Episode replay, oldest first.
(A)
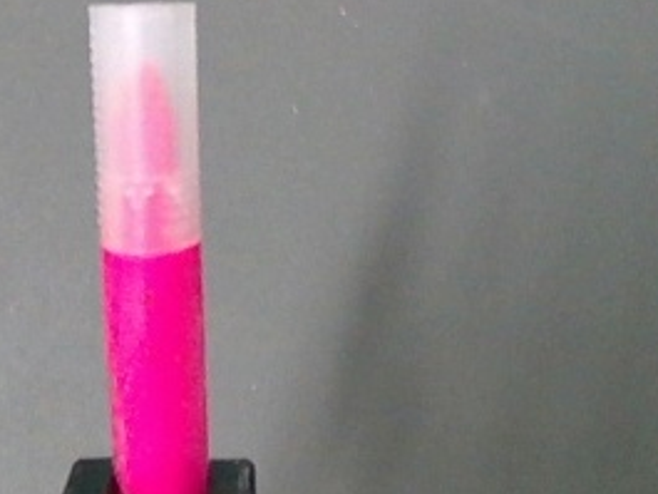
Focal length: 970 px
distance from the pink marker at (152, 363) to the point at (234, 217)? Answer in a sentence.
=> The real-world distance between the pink marker at (152, 363) and the point at (234, 217) is approximately 10.4in.
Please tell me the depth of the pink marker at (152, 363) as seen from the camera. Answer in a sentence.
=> From the viewpoint of this photo, the pink marker at (152, 363) is 5.4in away.
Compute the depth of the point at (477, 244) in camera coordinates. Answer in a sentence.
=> From the look of it, the point at (477, 244) is 16.3in from the camera.
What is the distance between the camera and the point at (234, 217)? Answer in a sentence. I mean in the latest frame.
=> The photo places the point at (234, 217) at a depth of 15.7in.
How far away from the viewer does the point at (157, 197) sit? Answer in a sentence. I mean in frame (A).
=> The point at (157, 197) is at a depth of 5.2in.
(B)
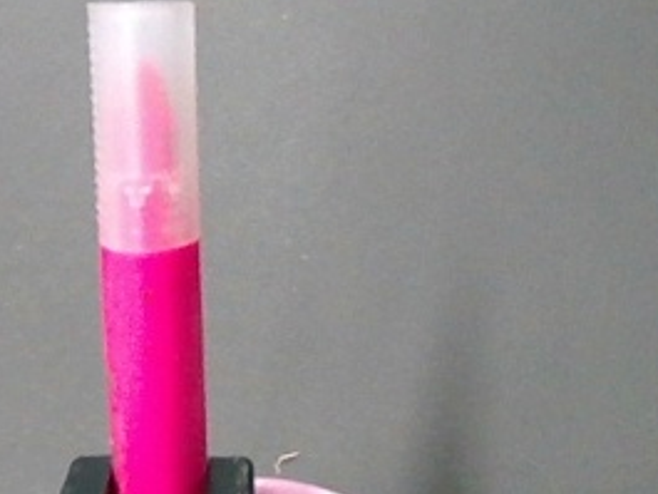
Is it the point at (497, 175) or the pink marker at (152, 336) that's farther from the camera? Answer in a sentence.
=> Comparing the point at (497, 175) with the pink marker at (152, 336), the object at greater depth is the point at (497, 175).
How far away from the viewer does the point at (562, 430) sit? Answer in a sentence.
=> Looking through the camera, the point at (562, 430) is about 11.4in away.
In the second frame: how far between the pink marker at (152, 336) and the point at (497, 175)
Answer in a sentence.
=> In the real scene, the pink marker at (152, 336) and the point at (497, 175) are separated by 8.8in, point to point.
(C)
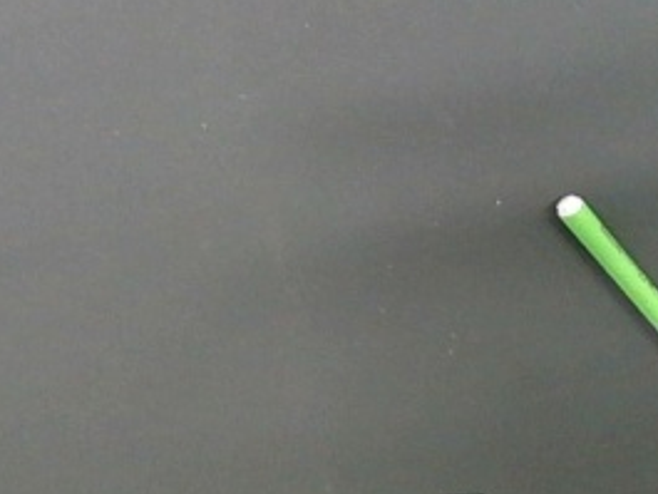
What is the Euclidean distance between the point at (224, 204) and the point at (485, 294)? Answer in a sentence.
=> The point at (224, 204) and the point at (485, 294) sit about 6.5in from each other.
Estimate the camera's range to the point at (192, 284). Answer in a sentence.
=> The depth of the point at (192, 284) is 22.5in.
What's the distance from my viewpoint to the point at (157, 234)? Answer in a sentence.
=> The point at (157, 234) has a depth from the camera of 22.0in.
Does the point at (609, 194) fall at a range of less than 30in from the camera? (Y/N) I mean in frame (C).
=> Y
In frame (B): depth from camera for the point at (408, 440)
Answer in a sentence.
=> The point at (408, 440) has a depth from the camera of 11.5in.
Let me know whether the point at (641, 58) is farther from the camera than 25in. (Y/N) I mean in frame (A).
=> N
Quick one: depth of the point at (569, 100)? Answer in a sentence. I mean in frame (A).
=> The distance between the camera and the point at (569, 100) comes out to 17.0in.
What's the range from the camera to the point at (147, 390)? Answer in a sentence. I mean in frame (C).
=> From where the picture was taken, the point at (147, 390) is about 23.5in away.
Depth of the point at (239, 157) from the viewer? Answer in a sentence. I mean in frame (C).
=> The range from the camera to the point at (239, 157) is 21.5in.
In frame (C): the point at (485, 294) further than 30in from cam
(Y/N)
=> N
